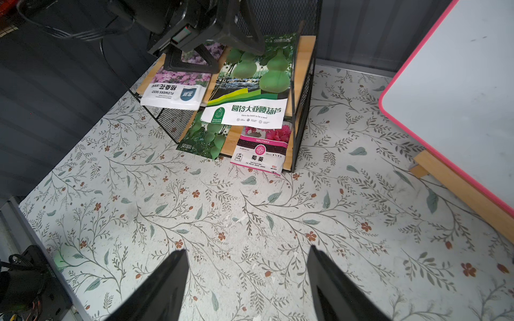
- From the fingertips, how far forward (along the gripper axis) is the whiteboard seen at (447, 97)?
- 0.207m
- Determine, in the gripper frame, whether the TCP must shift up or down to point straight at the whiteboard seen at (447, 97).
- up
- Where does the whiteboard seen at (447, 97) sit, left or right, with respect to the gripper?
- right
